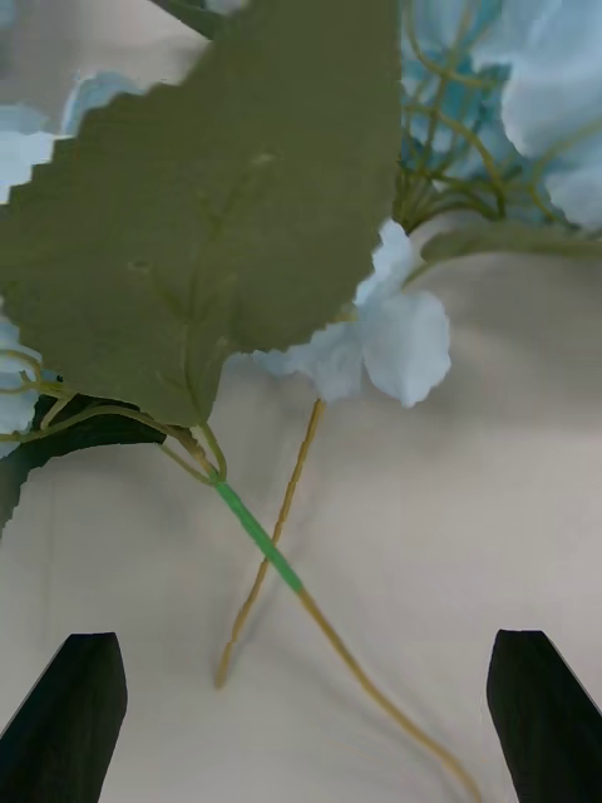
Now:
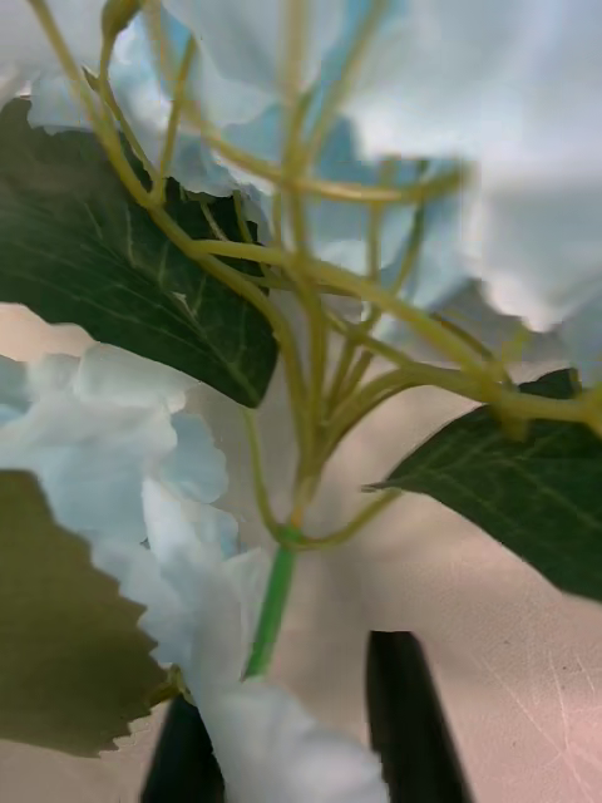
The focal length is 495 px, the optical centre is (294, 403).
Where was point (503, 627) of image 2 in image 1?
[472, 383]
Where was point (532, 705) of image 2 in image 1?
[479, 429]
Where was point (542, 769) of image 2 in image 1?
[477, 466]
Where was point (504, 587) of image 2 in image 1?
[477, 360]
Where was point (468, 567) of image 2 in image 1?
[459, 346]
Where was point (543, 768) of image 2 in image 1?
[478, 465]
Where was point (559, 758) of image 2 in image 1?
[488, 460]
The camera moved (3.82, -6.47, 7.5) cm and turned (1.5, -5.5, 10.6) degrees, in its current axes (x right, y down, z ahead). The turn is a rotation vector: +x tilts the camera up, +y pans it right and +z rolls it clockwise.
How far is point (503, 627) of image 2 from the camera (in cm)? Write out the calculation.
Match in image 1: (472, 383)
Lens distortion: small
With the camera's turn undone = (472, 383) rotated by (-1.5, 5.5, -10.6) degrees = (521, 357)
Disparity in y = 357 − 627 = -270 px
Pixels from centre = 357 − 403 = -46 px
Depth = (focal length × move down − pixels from centre × move ahead) ÷ disparity = (495 × (-6.47) − (-46) × 7.5) ÷ (-270) = (-3202.65 − (-345)) ÷ (-270) = -2857.65 ÷ (-270) = 10.6 cm
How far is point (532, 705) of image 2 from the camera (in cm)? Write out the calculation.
Match in image 1: (479, 429)
Lens distortion: small
With the camera's turn undone = (479, 429) rotated by (-1.5, 5.5, -10.6) degrees = (538, 403)
Disparity in y = 403 − 705 = -302 px
Pixels from centre = 403 − 403 = 0 px
Depth = (focal length × move down − pixels from centre × move ahead) ÷ disparity = (495 × (-6.47) − 0 × 7.5) ÷ (-302) = (-3202.65 − 0) ÷ (-302) = -3202.65 ÷ (-302) = 10.6 cm
